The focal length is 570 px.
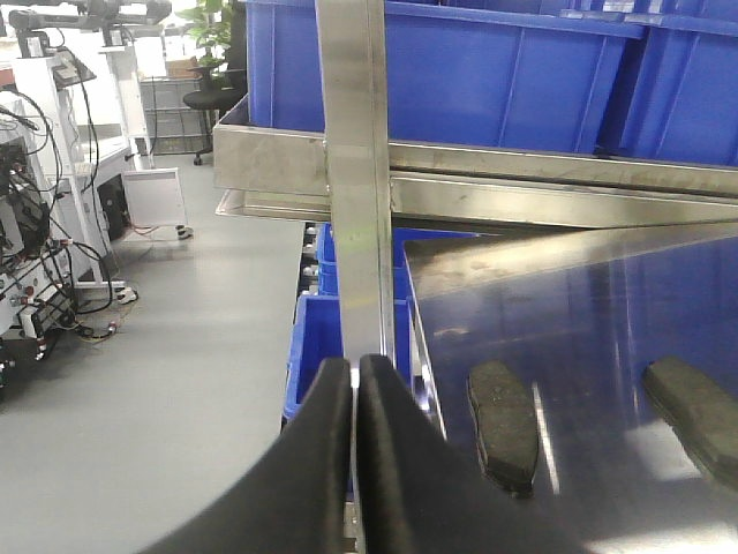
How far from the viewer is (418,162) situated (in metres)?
0.644

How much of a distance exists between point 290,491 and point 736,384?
15.58 inches

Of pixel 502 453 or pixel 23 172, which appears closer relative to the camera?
pixel 502 453

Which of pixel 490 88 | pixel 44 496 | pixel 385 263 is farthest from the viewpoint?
pixel 44 496

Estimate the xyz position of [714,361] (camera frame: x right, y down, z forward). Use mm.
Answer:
(247, 76, 396)

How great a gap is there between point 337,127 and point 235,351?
146.2cm

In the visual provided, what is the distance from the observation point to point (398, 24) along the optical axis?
0.656 metres

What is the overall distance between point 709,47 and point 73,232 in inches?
83.72

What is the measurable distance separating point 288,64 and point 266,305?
1.619 metres

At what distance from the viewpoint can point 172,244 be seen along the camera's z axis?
2838 millimetres

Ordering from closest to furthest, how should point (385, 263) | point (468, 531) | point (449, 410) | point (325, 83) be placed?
point (468, 531), point (449, 410), point (325, 83), point (385, 263)

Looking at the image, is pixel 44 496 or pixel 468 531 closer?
pixel 468 531

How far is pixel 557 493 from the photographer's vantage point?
0.970 ft

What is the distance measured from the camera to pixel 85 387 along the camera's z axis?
1742 millimetres

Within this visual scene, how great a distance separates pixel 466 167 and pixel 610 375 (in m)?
0.320

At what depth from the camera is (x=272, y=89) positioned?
67.3cm

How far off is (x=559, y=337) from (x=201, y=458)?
4.040ft

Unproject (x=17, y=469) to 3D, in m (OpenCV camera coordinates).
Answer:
(-0.854, 0.546, 1.437)

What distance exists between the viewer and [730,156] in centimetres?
69.9

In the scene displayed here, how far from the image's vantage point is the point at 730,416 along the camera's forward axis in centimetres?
33.0

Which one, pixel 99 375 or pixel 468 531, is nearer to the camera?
pixel 468 531

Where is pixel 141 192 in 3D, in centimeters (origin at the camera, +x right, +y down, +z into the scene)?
(-102.7, -28.7, 271.6)

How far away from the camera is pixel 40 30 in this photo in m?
1.952
